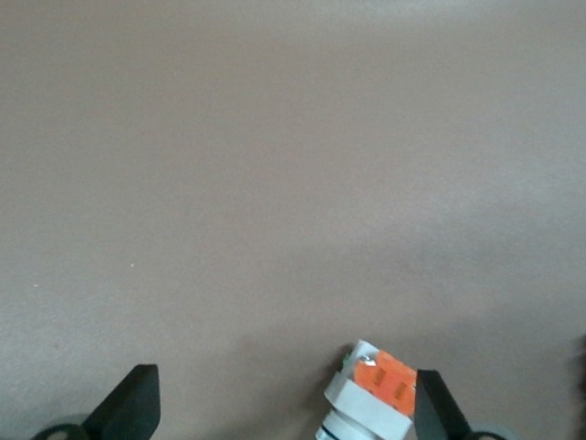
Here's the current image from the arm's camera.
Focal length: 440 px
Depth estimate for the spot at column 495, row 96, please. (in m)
Around 0.272 meters.
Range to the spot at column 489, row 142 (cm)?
Maybe 26.5 centimeters.
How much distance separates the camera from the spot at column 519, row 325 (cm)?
Somewhere near 24.2 centimeters.
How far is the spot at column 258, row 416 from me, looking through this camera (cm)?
About 22.2 centimeters from the camera.
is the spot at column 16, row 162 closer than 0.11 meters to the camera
No.
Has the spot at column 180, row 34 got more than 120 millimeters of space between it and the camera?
Yes.
